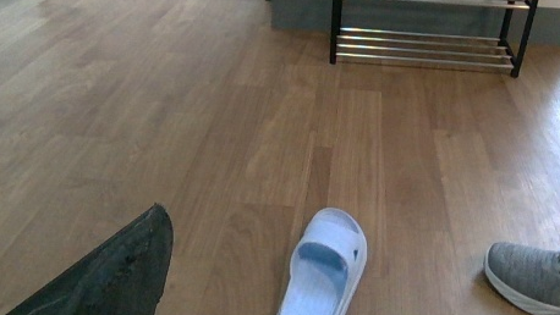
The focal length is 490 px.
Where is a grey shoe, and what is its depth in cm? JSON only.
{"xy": [533, 277], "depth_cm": 67.3}
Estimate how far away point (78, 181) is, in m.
0.882
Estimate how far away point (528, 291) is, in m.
0.668
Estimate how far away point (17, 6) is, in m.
1.685
